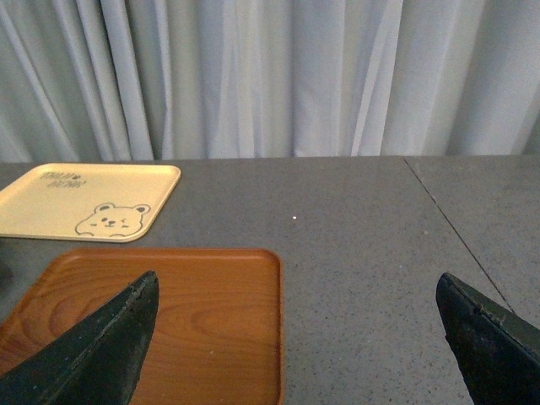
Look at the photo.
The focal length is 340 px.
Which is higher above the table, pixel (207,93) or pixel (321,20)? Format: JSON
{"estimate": "pixel (321,20)"}
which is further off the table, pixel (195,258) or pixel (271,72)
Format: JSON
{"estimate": "pixel (271,72)"}
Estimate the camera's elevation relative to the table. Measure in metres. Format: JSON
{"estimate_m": 0.312}
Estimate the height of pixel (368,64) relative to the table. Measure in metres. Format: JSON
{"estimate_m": 0.196}
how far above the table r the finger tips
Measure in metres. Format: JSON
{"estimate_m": 0.238}
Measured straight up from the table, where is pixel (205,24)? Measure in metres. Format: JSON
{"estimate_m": 0.259}
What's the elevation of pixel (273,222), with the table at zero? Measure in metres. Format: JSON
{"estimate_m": 0.000}
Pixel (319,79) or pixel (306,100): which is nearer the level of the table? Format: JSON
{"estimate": "pixel (306,100)"}
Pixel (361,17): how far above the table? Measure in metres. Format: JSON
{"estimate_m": 0.267}
